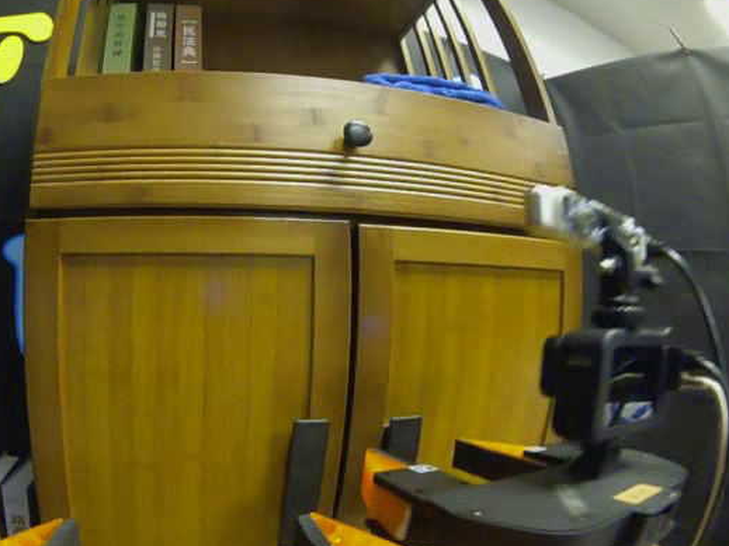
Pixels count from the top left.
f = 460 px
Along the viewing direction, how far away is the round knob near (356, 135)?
Roughly 38.8 cm from the viewpoint.

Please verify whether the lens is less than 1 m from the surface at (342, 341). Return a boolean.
True

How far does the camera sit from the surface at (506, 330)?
I'd say 45.4 cm.

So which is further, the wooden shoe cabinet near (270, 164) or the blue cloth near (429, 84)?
The blue cloth, it's more distant.

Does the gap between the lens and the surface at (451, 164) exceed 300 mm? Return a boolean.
True

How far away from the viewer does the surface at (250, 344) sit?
Close to 36.4 cm.

